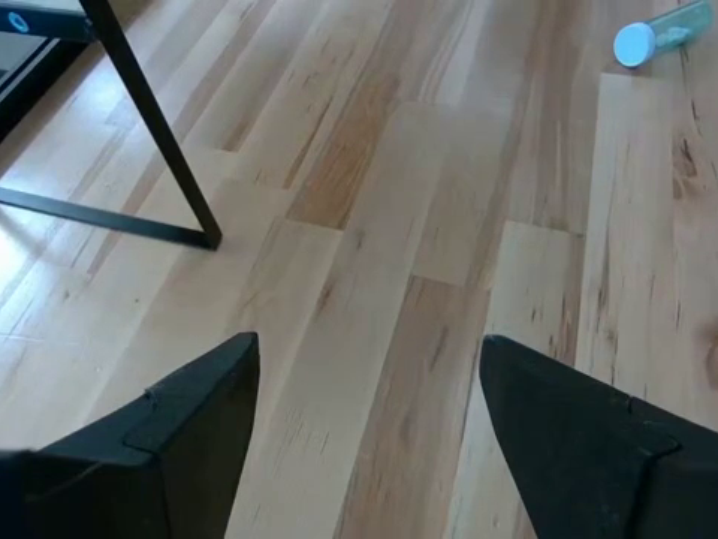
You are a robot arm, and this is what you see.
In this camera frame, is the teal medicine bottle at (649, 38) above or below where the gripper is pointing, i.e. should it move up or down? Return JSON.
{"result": "up"}
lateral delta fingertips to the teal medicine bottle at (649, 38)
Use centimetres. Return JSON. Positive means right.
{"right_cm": 19.6}
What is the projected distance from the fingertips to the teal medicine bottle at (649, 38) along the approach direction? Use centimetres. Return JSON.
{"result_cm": 25.3}
